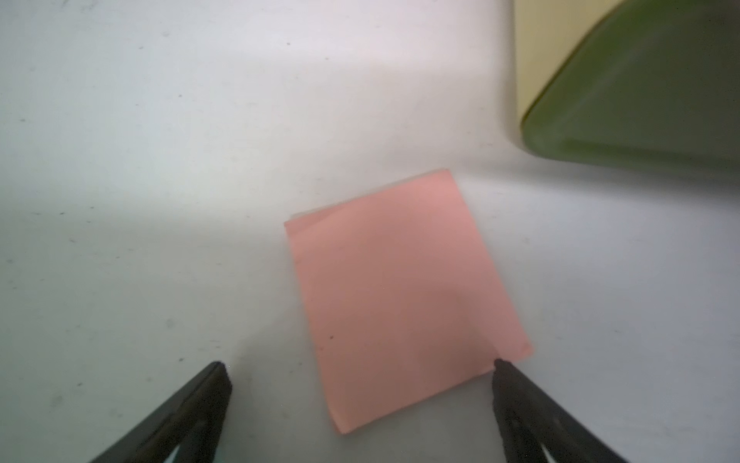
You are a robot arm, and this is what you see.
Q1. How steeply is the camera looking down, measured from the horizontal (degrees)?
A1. approx. 75 deg

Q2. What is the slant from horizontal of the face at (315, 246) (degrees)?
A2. approx. 2 deg

